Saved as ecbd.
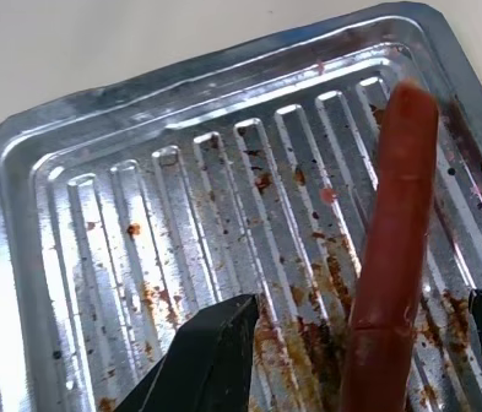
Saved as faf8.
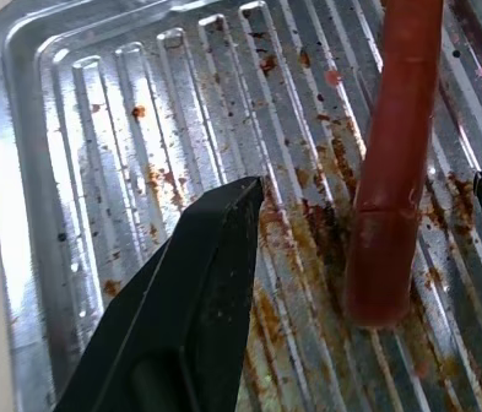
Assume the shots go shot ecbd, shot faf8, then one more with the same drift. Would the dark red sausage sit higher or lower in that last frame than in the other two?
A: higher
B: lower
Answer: A
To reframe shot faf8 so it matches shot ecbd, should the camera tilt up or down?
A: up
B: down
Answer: A
